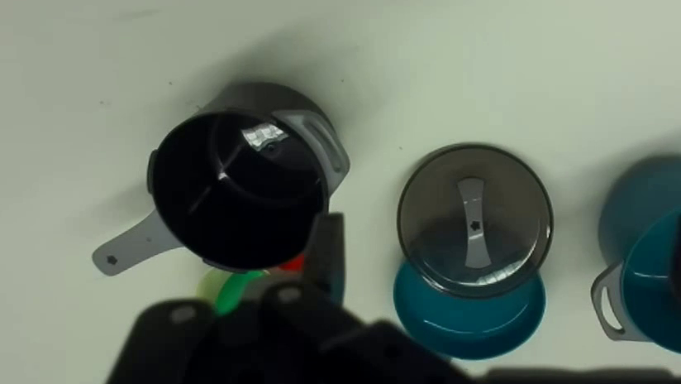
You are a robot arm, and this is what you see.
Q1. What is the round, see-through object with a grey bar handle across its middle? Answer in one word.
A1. Lid

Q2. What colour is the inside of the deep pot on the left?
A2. The inside of the pot is black.

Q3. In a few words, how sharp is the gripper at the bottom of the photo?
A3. Blurry and out of focus

Q4. How far back from the lens is the small teal pan seen at column 470, row 327 in mm? No need to be exact. Format: JSON
A4. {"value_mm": 491}

